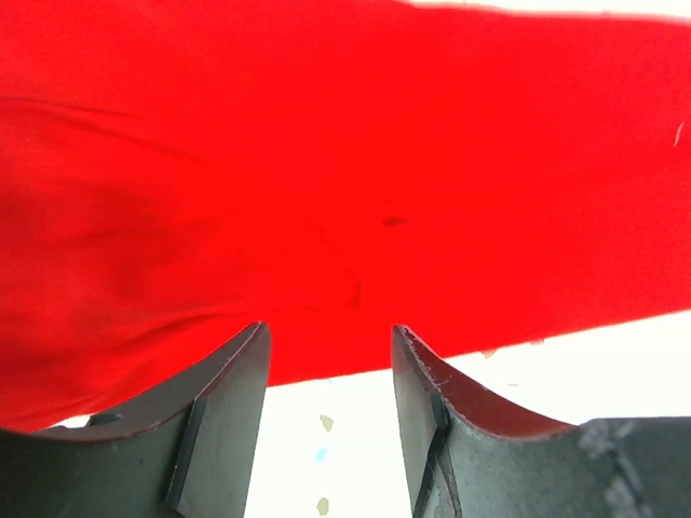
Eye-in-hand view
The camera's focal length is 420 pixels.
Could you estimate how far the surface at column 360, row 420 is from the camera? 11.6 inches or so.
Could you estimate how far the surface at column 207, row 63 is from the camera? 8.5 inches or so.
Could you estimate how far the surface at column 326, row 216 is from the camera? 9.8 inches or so.
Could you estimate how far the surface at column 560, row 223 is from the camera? 11.3 inches or so.
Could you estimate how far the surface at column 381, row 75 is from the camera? 9.3 inches or so.
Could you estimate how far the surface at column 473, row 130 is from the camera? 10.1 inches or so.
